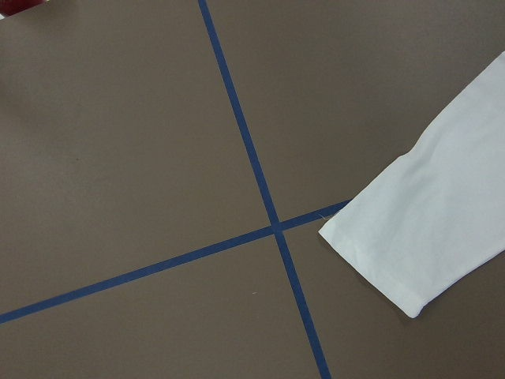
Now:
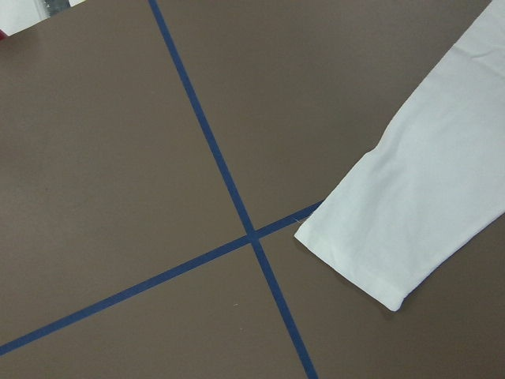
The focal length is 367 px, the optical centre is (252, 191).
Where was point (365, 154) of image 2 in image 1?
[399, 157]
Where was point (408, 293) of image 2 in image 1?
[428, 301]
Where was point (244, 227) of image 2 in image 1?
[268, 217]
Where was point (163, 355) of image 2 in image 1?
[179, 334]
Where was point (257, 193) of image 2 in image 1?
[285, 185]
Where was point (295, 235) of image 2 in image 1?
[319, 231]
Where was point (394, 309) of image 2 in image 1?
[412, 316]
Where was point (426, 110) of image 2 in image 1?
[466, 119]
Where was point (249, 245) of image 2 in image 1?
[273, 236]
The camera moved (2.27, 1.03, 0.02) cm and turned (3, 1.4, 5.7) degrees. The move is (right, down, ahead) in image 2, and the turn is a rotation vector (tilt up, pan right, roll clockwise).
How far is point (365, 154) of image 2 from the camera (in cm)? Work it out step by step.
Match in image 1: (399, 157)
Lens distortion: small
Corrected for the turn = (399, 157) rotated by (-3, -1.4, -5.7) degrees = (385, 163)
Disparity in x = 385 - 365 = 20 px
Pixels from centre = 385 - 252 = 133 px
Depth = (focal length × move right - pixels from centre × move ahead) / disparity = (367 × 2.27 - 133 × 0.02) / 20 = (833.09 - 2.66) / 20 = 830.43 / 20 = 41.5 cm
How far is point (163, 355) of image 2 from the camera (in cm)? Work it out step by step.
Match in image 1: (179, 334)
Lens distortion: small
Corrected for the turn = (179, 334) rotated by (-3, -1.4, -5.7) degrees = (184, 365)
Disparity in x = 184 - 163 = 21 px
Pixels from centre = 184 - 252 = -68 px
Depth = (focal length × move right - pixels from centre × move ahead) / disparity = (367 × 2.27 - (-68) × 0.02) / 21 = (833.09 - (-1.36)) / 21 = 834.45 / 21 = 39.7 cm
